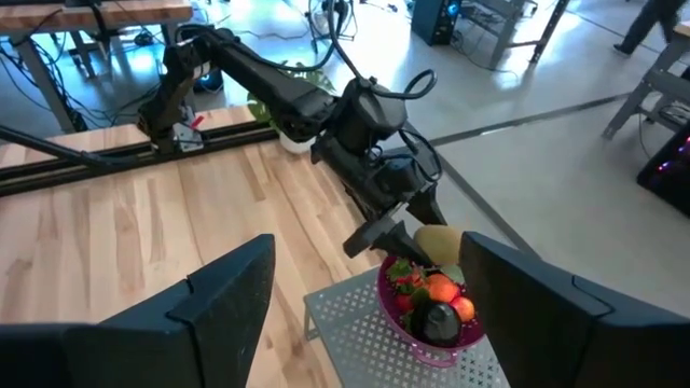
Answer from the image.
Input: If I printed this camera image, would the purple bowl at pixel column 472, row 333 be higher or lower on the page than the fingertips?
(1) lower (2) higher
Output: 1
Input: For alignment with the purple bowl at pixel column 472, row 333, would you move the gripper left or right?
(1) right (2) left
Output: 1
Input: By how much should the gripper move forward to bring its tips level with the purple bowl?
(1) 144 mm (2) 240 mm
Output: 2
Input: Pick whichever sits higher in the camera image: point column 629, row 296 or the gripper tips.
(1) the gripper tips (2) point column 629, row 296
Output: 1
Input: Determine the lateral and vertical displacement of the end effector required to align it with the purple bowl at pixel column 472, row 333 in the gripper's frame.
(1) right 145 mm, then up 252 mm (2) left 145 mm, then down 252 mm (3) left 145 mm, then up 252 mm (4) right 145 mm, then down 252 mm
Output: 4
